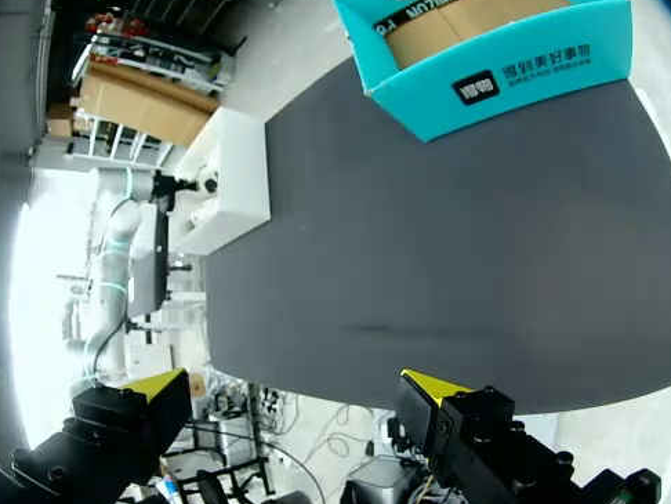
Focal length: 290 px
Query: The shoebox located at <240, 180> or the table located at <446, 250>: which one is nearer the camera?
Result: the table
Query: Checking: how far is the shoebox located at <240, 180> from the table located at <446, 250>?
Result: roughly 19.0 inches
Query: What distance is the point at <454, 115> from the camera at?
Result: roughly 14.2 inches
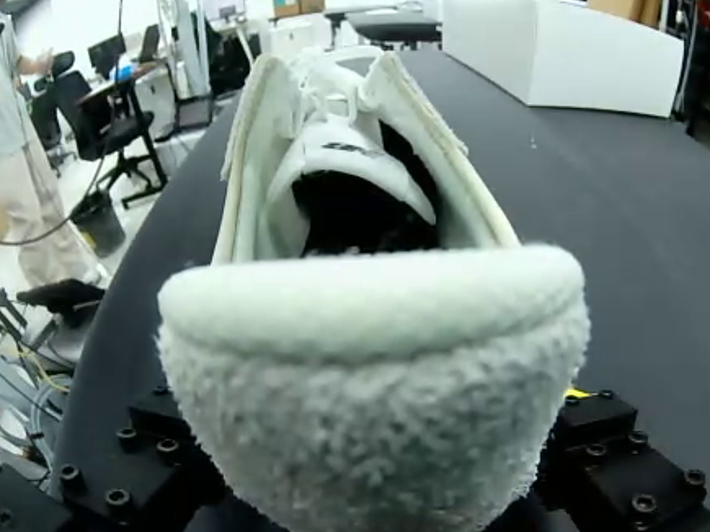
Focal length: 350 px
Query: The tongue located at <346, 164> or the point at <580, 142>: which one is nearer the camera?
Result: the tongue located at <346, 164>
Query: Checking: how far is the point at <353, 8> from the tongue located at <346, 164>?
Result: roughly 119.5 inches
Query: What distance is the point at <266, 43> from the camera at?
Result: roughly 135.5 inches
